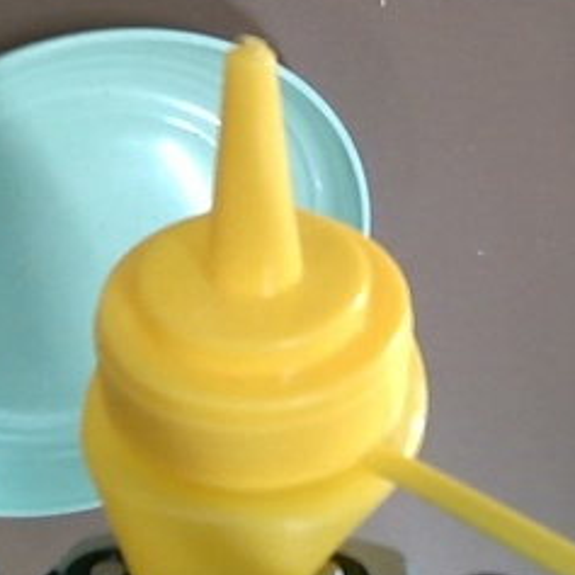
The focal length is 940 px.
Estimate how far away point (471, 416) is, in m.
0.514
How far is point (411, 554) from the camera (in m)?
0.551
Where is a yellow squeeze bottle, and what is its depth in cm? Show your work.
Pixel: (260, 369)
Edge pixels: (97, 321), (380, 471)
Size in the image = √((380 − 97)² + (471 − 321)²) = 320 px
True size ≈ 3.9 cm
Distance from the camera = focal length × true size ÷ size in the image = 940 × 3.9 ÷ 320 = 11.5 cm
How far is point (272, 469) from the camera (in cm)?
10.8
